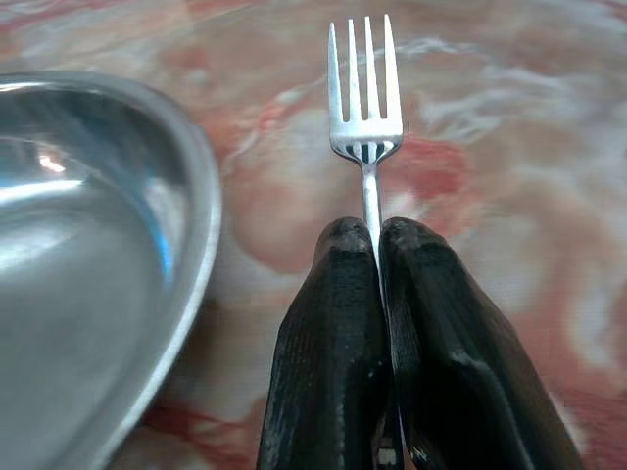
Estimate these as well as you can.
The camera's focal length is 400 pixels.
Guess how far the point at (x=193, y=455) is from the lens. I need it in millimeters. Close to 106 mm.
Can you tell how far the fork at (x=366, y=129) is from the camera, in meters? Maybe 0.125 m.
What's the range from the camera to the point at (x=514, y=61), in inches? Depth: 9.0 in.
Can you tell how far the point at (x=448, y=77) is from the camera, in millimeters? About 221 mm from the camera.
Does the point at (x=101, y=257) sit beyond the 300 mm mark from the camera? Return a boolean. False
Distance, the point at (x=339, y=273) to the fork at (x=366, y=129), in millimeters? They're about 70 mm apart.
